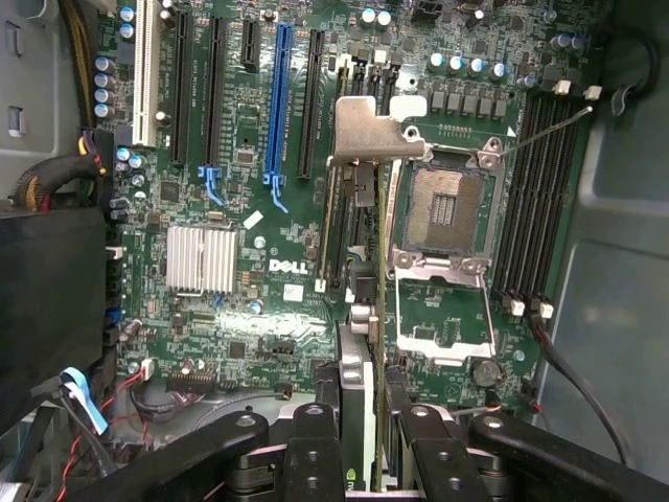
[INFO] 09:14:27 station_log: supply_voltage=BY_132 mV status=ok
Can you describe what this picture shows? A black gripper holds a circuit card with a metal bracket above a green Dell motherboard inside a computer case, with an open CPU socket, expansion slots, memory slots and cables around it.
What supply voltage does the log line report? The log line reports a supply voltage of BY_132 mV.
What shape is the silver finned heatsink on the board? It is roughly square when seen from above.
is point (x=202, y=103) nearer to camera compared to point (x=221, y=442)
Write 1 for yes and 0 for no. 0
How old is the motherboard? Can't tell from the photo.
